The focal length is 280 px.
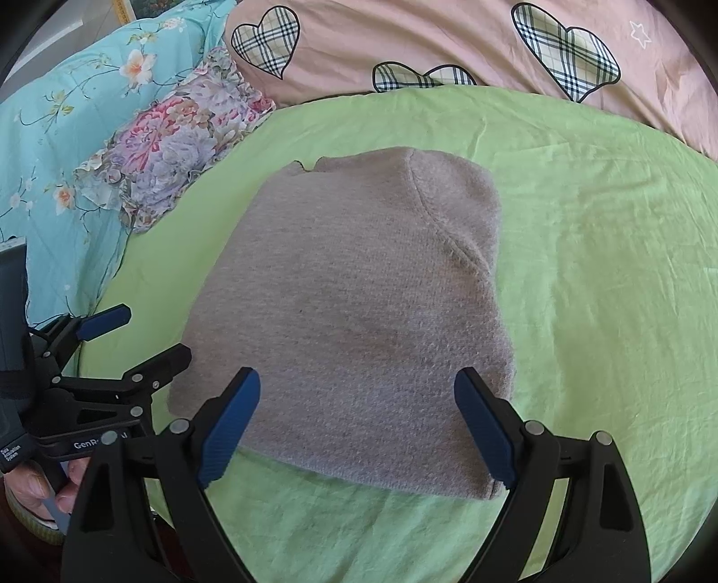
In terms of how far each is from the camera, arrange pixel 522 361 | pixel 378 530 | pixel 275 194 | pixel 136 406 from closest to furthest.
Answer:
pixel 136 406, pixel 378 530, pixel 522 361, pixel 275 194

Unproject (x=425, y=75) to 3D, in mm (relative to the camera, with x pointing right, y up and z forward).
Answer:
(122, 401, 373)

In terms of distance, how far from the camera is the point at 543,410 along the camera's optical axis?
145 mm

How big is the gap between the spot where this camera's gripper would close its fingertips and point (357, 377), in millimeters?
24

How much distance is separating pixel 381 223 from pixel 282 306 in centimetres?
8.8

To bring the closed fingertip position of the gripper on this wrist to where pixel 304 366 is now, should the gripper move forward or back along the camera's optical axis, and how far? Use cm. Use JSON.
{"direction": "forward", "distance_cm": 3.0}

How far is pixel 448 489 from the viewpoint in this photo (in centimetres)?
11.4

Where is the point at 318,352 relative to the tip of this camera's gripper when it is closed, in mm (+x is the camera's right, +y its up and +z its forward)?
(-24, 5, 31)

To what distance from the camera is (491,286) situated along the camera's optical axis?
0.15 metres

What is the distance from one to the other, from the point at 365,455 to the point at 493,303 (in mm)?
108

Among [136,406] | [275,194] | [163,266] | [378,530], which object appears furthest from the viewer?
[163,266]

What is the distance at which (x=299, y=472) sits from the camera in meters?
0.15

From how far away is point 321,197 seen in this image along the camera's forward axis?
22.3cm

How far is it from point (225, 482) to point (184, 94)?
0.67m

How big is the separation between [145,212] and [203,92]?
0.29m

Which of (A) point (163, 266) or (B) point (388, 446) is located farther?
(A) point (163, 266)

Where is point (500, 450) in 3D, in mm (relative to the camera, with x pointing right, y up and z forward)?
(44, -47, 68)

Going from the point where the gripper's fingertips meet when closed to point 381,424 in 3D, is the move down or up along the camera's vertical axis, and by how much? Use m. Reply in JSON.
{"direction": "down", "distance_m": 0.032}

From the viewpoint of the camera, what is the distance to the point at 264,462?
6.33 inches

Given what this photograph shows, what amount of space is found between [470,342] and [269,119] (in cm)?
62.4

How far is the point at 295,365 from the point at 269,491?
0.09m

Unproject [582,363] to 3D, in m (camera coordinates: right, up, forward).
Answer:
(0.164, -0.048, 0.150)

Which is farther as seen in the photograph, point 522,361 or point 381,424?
point 522,361

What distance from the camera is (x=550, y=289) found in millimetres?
193

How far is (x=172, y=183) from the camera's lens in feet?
1.49

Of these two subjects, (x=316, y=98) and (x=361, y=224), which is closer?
(x=361, y=224)

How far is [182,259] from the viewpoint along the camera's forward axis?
33.4 cm
